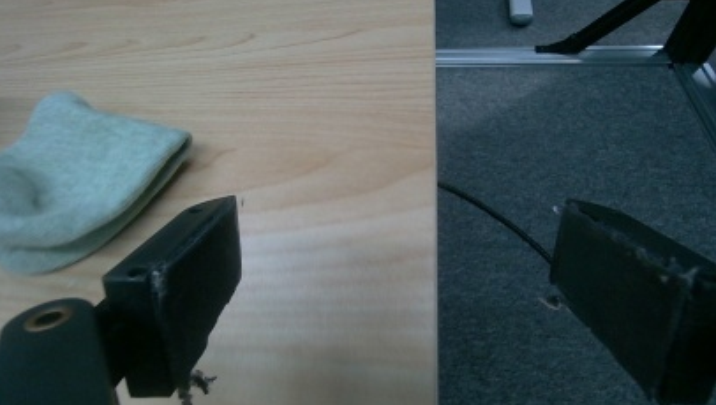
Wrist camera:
> What is the distance between the camera and the surface at column 637, row 138?
22.9 inches.
> Could you estimate how far the surface at column 316, row 287 is from the camera?
5.1 inches.
> Estimate the camera's range to the surface at column 616, row 275.
2.9 inches.
> Need depth of the surface at column 607, row 291 from the camera.
3.0 inches.
